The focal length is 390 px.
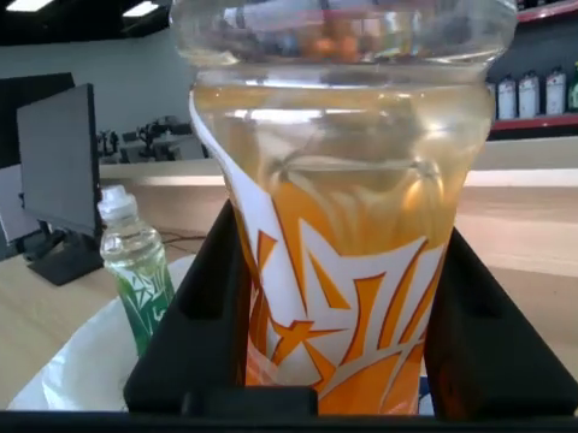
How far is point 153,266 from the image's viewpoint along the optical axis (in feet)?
1.384

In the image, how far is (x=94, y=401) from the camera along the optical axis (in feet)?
1.292

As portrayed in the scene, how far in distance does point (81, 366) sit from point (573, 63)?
192.4cm

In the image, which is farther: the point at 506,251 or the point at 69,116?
the point at 69,116

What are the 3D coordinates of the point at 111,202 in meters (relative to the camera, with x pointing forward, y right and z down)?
(0.413, -0.182, -0.014)

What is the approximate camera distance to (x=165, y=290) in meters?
0.436

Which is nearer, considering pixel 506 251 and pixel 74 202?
pixel 506 251

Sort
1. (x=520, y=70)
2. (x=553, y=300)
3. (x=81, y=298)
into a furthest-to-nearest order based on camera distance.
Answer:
(x=520, y=70), (x=81, y=298), (x=553, y=300)

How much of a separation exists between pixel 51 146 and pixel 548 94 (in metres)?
1.791

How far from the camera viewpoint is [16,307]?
70.7 centimetres

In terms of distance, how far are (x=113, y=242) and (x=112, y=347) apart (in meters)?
0.117

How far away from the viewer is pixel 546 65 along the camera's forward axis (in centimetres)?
159.7

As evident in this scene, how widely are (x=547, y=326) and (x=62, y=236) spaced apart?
110.4 cm

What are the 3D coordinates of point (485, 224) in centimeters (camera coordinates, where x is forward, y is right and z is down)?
(49.3, 25.1, 1.0)

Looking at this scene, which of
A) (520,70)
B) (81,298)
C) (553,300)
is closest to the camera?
(553,300)

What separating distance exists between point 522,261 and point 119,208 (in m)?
0.470

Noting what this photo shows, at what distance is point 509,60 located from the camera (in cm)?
168.8

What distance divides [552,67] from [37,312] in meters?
1.929

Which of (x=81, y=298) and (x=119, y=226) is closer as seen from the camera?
(x=119, y=226)

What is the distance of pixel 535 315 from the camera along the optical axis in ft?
1.260

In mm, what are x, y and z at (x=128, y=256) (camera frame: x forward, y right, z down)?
(408, -163, 41)

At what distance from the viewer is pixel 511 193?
1.512 ft

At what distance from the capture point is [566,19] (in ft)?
4.938
